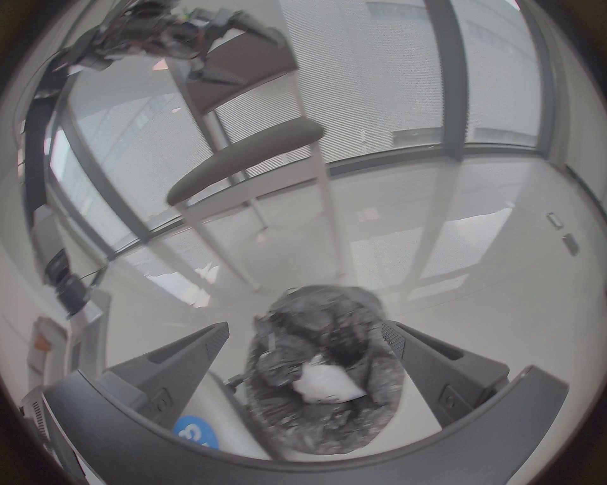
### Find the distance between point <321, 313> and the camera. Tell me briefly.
About 23.4 centimetres.

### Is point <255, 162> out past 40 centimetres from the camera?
No.

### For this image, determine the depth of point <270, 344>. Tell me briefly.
21.9 centimetres from the camera.

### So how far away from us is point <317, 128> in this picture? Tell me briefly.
The camera is 23.4 centimetres from point <317, 128>.

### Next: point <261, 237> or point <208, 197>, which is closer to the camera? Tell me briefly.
Point <208, 197> is in front.

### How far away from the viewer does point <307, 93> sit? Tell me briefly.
The depth is 73.0 centimetres.

